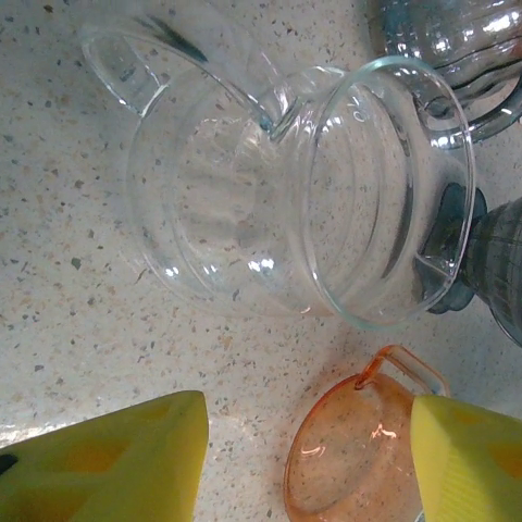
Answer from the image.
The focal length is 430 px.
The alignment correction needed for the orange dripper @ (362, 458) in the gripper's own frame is 37 mm right and 176 mm down.
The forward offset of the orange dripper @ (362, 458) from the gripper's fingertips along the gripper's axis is 126 mm.
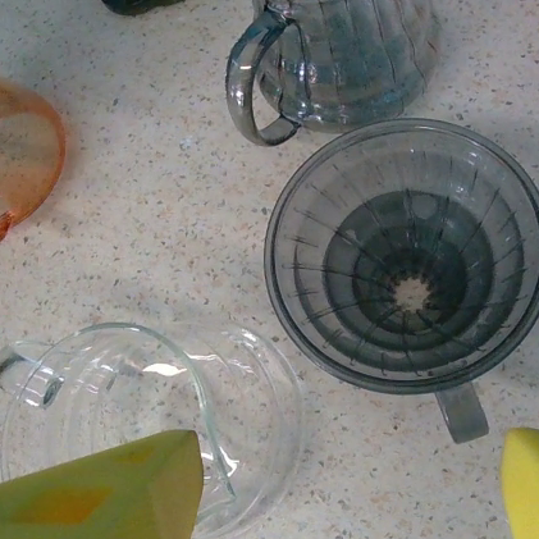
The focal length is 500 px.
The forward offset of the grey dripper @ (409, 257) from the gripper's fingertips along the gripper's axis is 160 mm.
